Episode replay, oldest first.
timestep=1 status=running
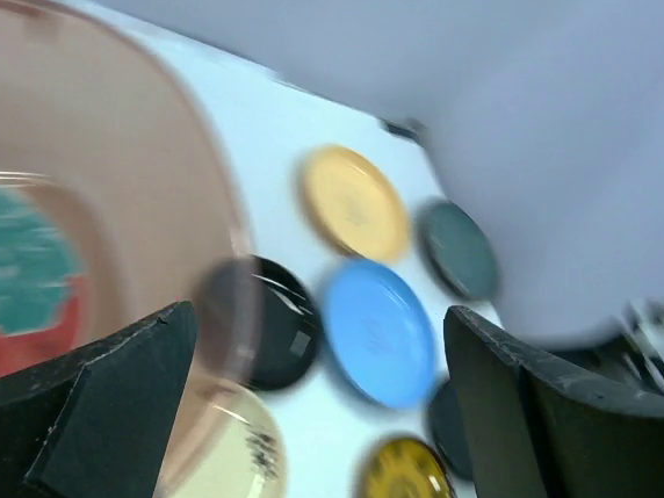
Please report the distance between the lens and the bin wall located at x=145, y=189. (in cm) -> I'd estimate 37.8 cm.
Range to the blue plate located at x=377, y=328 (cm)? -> About 60.7 cm from the camera.
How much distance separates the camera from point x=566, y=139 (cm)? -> It's roughly 82.1 cm from the lens.
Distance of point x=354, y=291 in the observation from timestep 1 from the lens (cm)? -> The camera is 60.6 cm from point x=354, y=291 in the observation from timestep 1.
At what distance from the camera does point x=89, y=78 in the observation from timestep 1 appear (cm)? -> Roughly 33.3 cm.
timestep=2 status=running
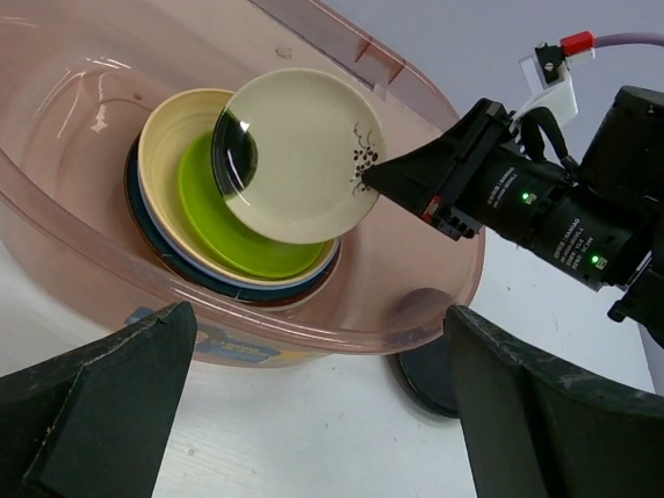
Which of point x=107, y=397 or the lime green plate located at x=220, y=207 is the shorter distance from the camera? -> Point x=107, y=397 is closer.
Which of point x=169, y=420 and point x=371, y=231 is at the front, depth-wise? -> I'd say point x=169, y=420.
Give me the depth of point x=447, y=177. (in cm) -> About 32.9 cm from the camera.
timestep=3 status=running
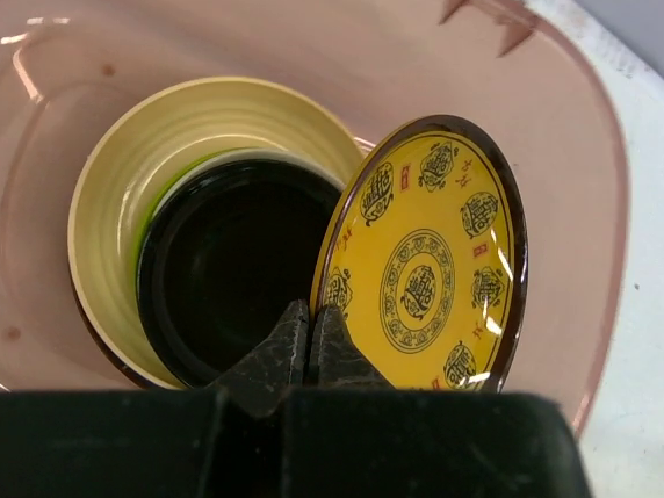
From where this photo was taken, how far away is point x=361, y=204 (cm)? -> The depth is 16.8 cm.
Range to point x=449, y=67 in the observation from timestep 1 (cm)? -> 88.5 cm or so.
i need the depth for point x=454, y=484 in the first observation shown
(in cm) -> Maybe 56.6 cm.
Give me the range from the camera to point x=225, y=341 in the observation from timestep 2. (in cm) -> Close to 29.8 cm.
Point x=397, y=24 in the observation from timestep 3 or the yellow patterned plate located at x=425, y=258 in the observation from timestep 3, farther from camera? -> I think point x=397, y=24 in the observation from timestep 3.
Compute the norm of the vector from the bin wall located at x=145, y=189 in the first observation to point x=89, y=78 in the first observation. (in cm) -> Looks like 9.1 cm.
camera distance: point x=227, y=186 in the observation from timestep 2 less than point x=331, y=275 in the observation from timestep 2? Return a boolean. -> True
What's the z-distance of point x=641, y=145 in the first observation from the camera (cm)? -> Estimated at 73.8 cm.
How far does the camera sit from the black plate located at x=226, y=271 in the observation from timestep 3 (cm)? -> I'd estimate 28.2 cm.
